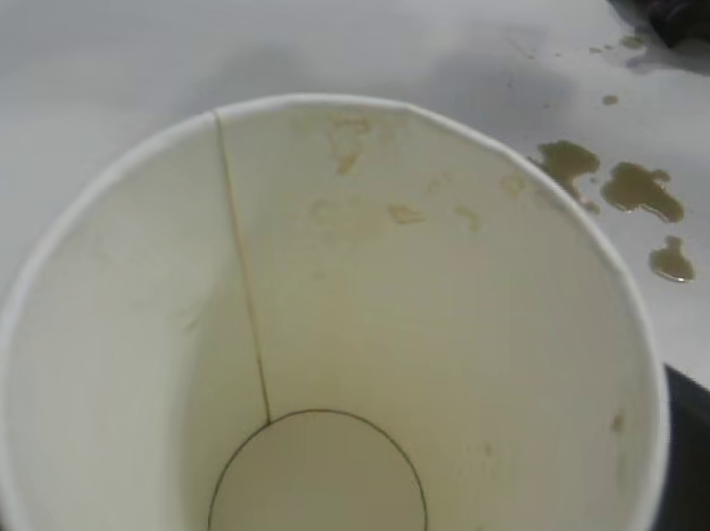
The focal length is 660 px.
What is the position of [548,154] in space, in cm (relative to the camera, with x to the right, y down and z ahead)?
(8.4, -4.8, 28.5)

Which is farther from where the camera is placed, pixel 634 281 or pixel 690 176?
pixel 690 176

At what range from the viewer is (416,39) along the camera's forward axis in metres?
0.328

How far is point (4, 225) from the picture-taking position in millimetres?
244

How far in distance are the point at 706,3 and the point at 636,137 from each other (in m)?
0.077

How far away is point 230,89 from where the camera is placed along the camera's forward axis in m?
0.297

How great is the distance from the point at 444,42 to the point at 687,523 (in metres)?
0.276

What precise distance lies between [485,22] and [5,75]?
229 millimetres

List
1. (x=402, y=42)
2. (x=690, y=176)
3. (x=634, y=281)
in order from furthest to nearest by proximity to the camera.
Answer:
1. (x=402, y=42)
2. (x=690, y=176)
3. (x=634, y=281)

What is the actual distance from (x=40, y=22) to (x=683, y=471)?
12.90 inches

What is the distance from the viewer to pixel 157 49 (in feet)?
1.018

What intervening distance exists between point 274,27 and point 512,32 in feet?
0.400

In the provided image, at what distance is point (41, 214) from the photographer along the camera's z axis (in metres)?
0.247

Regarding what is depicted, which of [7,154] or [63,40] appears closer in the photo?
[7,154]

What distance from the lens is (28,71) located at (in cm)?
29.5

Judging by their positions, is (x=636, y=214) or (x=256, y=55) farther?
(x=256, y=55)

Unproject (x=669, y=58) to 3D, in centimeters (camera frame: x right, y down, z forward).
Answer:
(16.0, -10.6, 33.1)

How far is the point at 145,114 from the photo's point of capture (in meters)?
0.284

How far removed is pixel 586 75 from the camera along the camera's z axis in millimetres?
320

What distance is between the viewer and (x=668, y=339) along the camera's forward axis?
0.761 ft

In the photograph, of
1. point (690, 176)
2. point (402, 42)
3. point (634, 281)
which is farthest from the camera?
point (402, 42)

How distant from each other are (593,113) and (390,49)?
10.2cm

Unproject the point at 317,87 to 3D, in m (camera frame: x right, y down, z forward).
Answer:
(-0.017, -0.081, 0.300)
